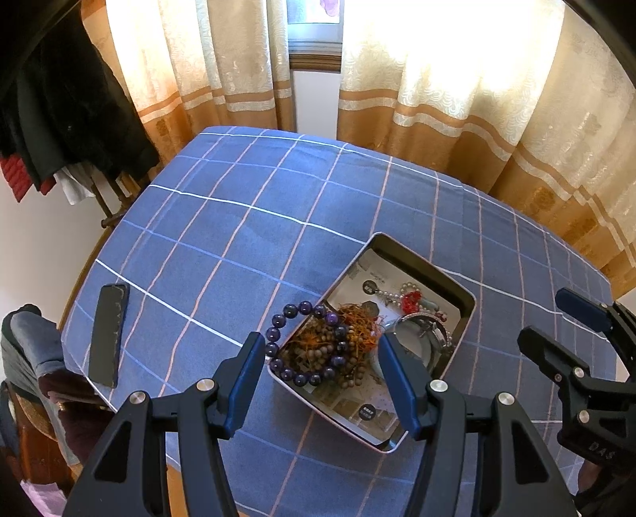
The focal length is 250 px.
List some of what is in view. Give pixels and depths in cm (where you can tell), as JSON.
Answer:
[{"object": "purple bead bracelet", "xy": [278, 322]}, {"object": "open tin box", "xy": [472, 298], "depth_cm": 24.3}, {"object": "dark phone", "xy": [109, 334]}]

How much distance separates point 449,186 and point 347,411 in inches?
15.24

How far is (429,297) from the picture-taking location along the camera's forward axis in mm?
285

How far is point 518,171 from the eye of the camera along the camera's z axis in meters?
0.532

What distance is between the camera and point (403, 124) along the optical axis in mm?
549

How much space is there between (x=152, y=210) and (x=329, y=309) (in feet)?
1.171

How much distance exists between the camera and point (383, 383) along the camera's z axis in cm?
24.6

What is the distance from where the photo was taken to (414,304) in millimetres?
265

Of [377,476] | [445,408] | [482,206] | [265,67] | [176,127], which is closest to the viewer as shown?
[445,408]

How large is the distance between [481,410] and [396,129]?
0.699m

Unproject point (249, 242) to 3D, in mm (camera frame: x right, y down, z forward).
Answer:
(-96, -43, 321)

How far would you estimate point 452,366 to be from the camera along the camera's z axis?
250 mm

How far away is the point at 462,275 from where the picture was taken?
11.98 inches

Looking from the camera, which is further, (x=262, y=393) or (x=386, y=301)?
(x=386, y=301)

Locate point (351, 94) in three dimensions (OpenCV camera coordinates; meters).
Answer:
(0.088, -0.504, 0.549)

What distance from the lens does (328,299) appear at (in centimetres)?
28.1

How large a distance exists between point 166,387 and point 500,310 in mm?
457

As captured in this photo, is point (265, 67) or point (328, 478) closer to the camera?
point (328, 478)
